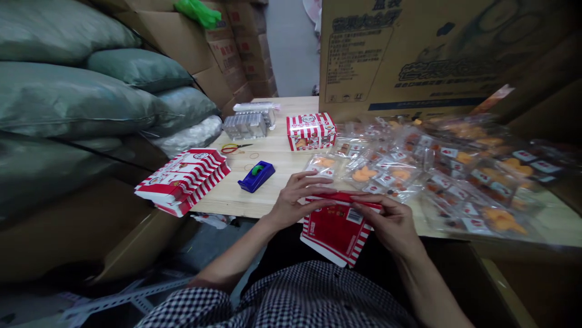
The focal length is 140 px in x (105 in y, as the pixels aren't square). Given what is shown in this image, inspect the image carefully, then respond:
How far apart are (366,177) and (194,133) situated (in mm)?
1027

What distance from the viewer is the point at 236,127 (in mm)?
734

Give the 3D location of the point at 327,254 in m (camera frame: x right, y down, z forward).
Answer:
(0.079, 0.287, 0.338)

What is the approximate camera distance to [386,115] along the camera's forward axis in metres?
0.70

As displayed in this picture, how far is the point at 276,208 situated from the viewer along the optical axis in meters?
0.26

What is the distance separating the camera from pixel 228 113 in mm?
1344

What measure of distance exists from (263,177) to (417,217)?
20.44 inches

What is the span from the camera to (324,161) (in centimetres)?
60.7

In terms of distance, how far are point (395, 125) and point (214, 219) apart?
3.643 ft

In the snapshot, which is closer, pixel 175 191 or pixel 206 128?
pixel 175 191

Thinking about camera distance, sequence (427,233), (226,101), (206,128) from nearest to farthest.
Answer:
(427,233) → (206,128) → (226,101)

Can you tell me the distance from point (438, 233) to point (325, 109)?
701 millimetres

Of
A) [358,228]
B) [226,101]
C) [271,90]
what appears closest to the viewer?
[358,228]

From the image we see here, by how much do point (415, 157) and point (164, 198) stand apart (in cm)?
86.0

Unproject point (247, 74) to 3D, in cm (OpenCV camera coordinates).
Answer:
(-54.6, -136.3, 165.1)

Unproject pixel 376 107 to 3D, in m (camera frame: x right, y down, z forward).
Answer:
(0.385, -0.344, 0.667)

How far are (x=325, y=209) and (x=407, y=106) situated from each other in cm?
74.9

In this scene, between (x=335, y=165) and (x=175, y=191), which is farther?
(x=335, y=165)

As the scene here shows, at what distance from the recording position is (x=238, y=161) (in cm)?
67.1

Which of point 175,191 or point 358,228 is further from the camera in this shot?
point 175,191

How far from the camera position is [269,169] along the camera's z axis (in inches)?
22.06

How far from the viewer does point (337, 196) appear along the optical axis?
261 mm

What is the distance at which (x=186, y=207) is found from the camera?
50.8 cm
